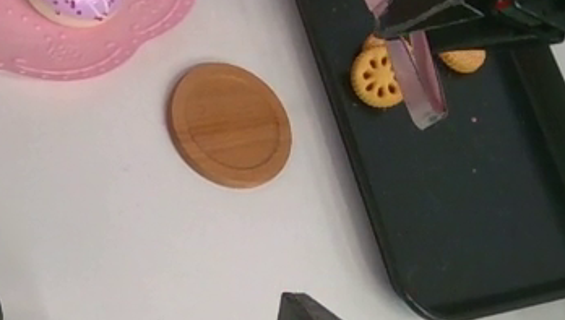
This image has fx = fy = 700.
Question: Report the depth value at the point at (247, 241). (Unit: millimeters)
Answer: 441 millimeters

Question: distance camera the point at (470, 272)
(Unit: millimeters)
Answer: 526 millimeters

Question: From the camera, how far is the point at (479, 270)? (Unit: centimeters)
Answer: 53.1 centimeters

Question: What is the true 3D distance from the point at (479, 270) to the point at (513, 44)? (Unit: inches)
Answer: 6.9 inches

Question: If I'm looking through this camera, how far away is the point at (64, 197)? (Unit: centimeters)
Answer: 38.9 centimeters

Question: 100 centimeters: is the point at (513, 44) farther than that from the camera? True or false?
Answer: False

